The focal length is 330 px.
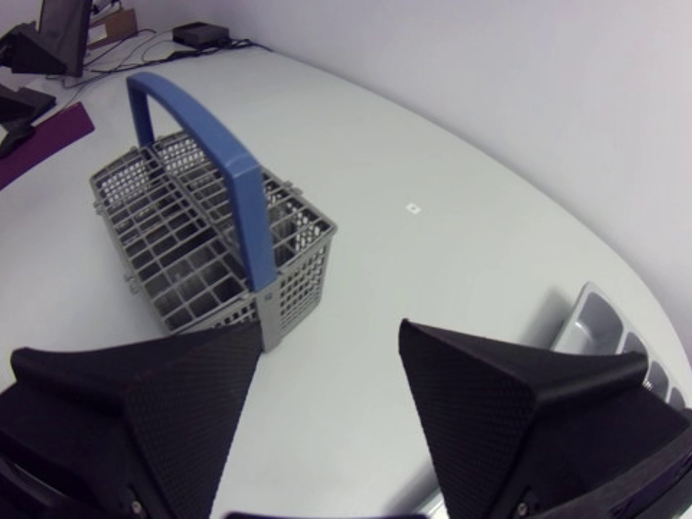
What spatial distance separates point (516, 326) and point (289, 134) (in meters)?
0.463

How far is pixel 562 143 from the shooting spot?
0.477 metres

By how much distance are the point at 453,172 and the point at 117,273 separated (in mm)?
528

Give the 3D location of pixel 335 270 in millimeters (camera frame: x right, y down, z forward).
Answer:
(-12, 12, 374)

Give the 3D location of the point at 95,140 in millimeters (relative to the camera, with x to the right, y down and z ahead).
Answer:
(-496, -231, 479)

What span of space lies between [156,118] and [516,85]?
2.298ft

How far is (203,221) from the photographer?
235 millimetres

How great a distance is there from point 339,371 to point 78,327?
29.6 centimetres

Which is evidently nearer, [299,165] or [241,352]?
[241,352]

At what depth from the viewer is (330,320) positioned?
335 mm

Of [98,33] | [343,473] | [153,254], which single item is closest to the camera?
[153,254]

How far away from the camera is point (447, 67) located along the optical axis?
0.549 m

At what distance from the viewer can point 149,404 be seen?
0.050 meters

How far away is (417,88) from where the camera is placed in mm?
626

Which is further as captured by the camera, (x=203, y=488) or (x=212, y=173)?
(x=212, y=173)

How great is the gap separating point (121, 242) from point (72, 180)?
1.222ft

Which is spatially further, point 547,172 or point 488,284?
point 547,172

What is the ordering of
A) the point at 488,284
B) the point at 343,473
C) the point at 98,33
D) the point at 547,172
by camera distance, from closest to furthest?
the point at 343,473 < the point at 488,284 < the point at 547,172 < the point at 98,33

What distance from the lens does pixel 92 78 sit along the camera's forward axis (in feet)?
2.218

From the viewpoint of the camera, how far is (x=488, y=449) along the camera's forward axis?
5.7 centimetres

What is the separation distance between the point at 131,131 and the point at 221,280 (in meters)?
0.514

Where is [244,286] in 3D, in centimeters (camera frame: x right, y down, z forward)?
(-6.6, 1.8, 20.7)

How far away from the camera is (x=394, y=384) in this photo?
0.986 feet
